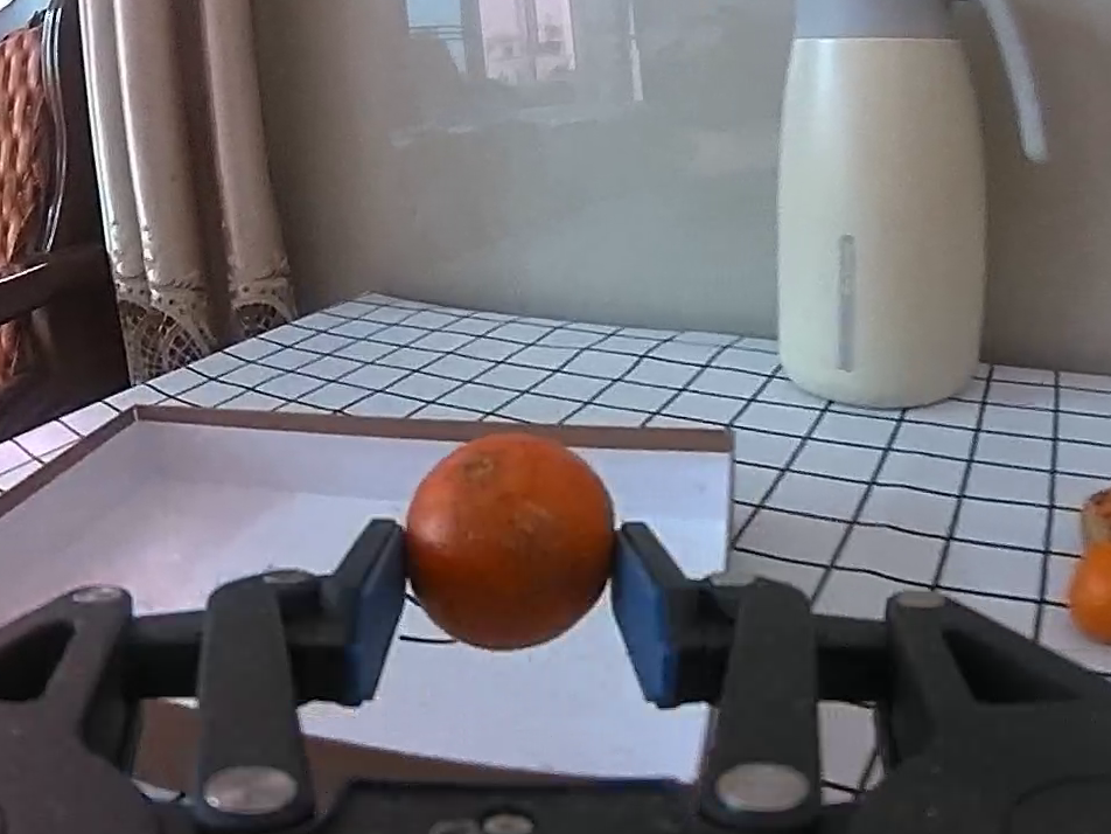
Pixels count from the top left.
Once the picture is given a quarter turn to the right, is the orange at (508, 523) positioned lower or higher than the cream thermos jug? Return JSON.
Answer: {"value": "higher"}
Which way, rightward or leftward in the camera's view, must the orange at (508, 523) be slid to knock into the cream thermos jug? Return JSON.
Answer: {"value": "rightward"}
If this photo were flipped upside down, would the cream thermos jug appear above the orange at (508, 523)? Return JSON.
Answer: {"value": "no"}
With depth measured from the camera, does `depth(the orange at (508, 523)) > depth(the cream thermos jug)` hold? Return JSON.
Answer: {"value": "no"}
